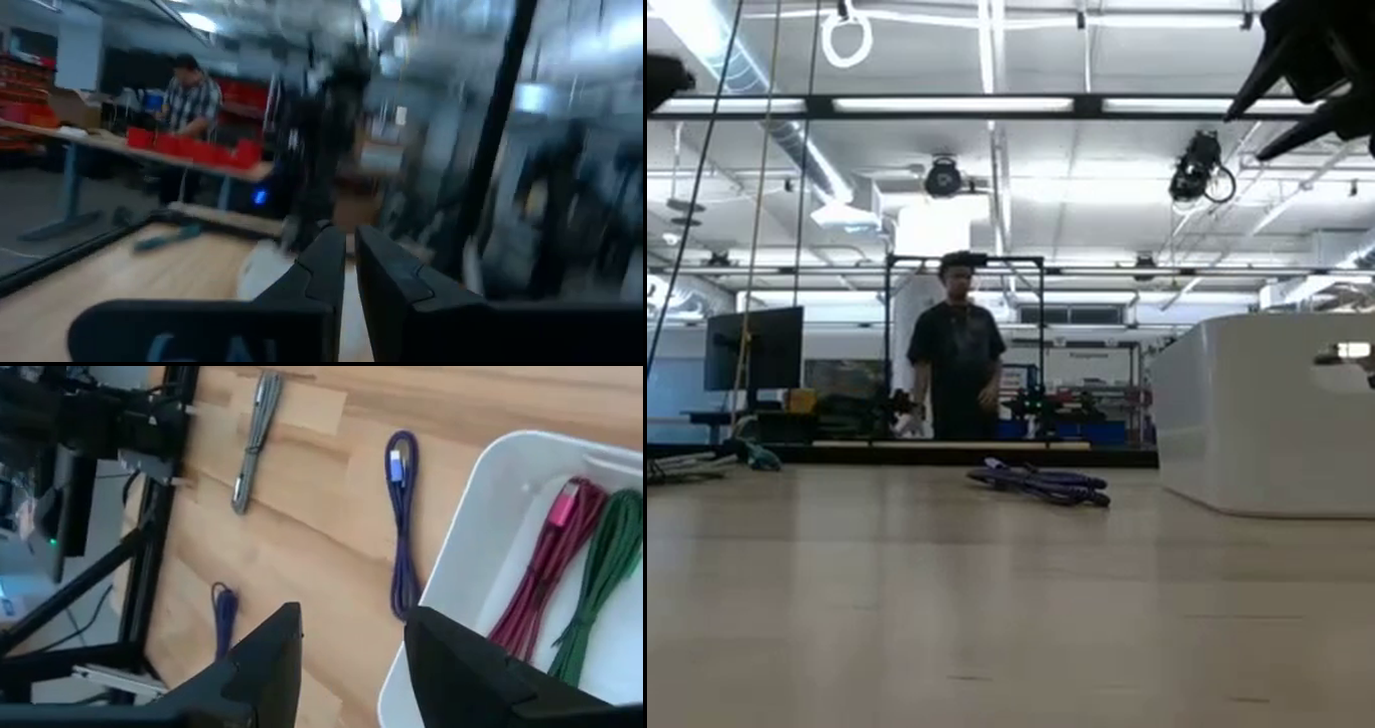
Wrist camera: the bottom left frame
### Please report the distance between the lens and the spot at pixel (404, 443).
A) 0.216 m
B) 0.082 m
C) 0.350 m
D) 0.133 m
C)

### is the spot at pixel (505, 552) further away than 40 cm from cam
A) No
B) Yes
A)

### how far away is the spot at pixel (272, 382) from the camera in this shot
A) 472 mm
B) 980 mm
A)

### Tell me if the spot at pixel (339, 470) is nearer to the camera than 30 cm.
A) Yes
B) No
B)

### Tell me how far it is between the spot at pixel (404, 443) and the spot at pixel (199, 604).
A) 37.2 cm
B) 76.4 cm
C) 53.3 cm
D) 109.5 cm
A)

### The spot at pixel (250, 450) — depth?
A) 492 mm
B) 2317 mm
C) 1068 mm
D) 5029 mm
A)

